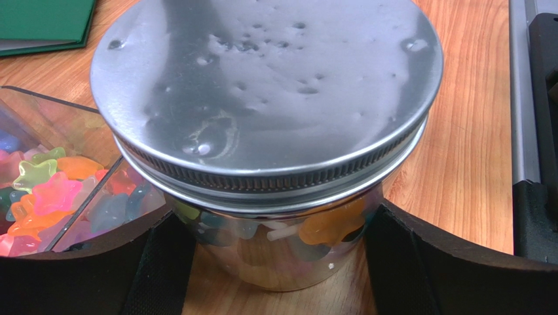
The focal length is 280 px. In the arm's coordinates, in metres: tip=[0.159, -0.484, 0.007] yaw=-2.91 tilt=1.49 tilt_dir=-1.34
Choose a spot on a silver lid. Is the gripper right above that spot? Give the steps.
Silver lid: pixel (264, 95)
Where the gripper would land: (281, 195)
Offset right in the image ≈ 0.002 m
Offset up in the image ≈ -0.028 m (measured parallel to the ground, though from here the point appears above the landing spot)
Image right, in the arm's axes = (cos(yaw), sin(yaw)) = (cos(-2.91), sin(-2.91)) = (-0.973, -0.230)
Image up, in the arm's axes = (-sin(yaw), cos(yaw)) = (0.230, -0.973)
Move = offset right × image right + offset up × image up = 0.002 × (-0.973, -0.230) + (-0.028) × (0.230, -0.973) = (-0.008, 0.027) m
New position = tip + move = (0.159, -0.484) + (-0.008, 0.027) = (0.151, -0.457) m
Length of the move = √((-0.008)² + 0.027²) = 0.028 m
Lined up (within 0.02 m)? 0.028 ≥ 0.02, so no
